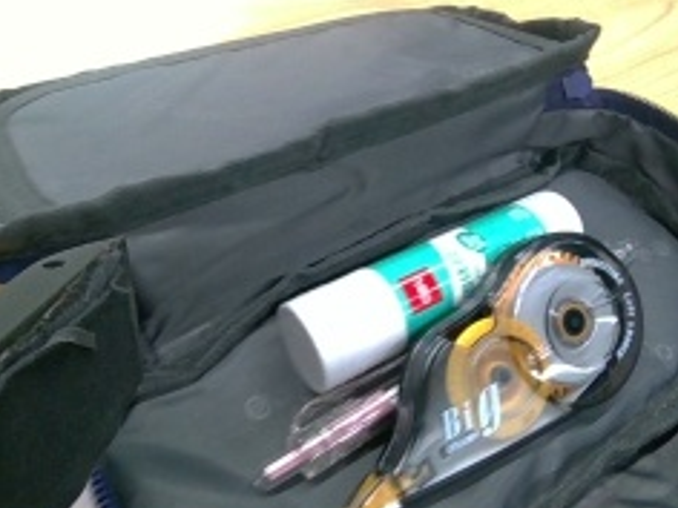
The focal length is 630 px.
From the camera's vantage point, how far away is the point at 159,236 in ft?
0.518

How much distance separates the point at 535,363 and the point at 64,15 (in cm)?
22.7

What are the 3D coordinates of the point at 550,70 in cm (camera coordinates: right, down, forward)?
(7.1, -6.2, 20.6)

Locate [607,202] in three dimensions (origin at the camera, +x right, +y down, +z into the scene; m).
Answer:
(0.101, -0.019, 0.229)

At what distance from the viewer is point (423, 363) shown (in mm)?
156

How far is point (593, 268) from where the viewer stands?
0.565 feet

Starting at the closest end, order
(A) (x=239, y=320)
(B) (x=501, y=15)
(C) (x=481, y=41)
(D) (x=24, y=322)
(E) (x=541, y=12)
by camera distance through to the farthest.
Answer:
(D) (x=24, y=322) < (A) (x=239, y=320) < (C) (x=481, y=41) < (B) (x=501, y=15) < (E) (x=541, y=12)

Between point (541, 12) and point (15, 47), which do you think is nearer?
point (15, 47)

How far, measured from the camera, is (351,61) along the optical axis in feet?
0.701

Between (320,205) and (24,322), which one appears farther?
(320,205)

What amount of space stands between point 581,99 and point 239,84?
0.120 meters

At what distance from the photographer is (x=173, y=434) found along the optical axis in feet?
0.515

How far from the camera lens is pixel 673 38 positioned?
1.053 feet

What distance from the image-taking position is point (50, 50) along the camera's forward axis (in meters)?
0.245

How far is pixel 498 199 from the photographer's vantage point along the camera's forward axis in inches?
8.59

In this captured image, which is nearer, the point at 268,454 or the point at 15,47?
the point at 268,454

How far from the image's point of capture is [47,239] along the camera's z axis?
0.481 feet

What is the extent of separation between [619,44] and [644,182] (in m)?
0.118

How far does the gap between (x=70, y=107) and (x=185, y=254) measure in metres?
0.072

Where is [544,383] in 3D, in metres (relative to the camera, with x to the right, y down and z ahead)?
(0.054, 0.034, 0.161)

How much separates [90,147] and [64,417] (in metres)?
0.118

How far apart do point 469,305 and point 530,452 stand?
41 mm

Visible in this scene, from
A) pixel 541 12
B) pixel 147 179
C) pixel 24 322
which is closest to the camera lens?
pixel 24 322
